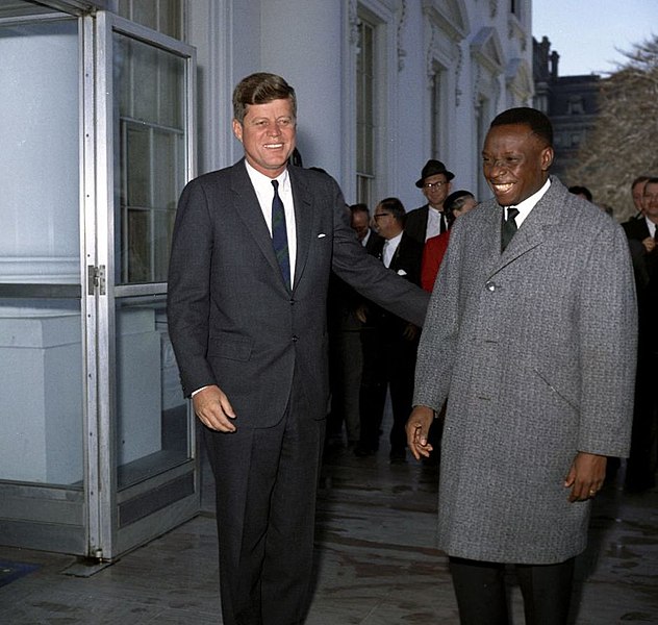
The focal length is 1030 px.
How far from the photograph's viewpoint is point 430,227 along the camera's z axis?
7.89 m

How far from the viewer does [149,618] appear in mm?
4043

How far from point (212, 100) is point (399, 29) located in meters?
5.04

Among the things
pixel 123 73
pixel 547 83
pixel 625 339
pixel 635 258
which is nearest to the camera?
pixel 625 339

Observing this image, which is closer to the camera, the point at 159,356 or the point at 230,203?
the point at 230,203

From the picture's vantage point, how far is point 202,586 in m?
4.40

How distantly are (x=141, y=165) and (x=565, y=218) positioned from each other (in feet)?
9.59

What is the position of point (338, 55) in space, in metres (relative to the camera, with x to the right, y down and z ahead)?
(0.08, -2.19, 8.77)

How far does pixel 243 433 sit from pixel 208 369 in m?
0.24

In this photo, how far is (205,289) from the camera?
3.16 metres

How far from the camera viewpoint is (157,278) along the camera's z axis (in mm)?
5289

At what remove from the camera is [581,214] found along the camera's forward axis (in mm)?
2711

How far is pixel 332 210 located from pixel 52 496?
2335mm

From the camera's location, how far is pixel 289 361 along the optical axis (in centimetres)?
320

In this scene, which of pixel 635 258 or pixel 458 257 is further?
pixel 635 258

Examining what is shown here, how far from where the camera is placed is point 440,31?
13992 millimetres

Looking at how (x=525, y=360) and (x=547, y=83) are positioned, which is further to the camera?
(x=547, y=83)

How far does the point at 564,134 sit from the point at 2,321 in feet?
196

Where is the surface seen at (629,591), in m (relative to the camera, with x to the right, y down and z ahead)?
(1.27, 1.18, 4.36)

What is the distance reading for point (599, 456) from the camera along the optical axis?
8.68 feet

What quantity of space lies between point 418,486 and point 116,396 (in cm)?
217

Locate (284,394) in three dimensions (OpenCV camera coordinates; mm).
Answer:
(-137, 254, 3199)

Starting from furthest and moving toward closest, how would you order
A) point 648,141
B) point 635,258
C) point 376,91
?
point 648,141 > point 376,91 > point 635,258
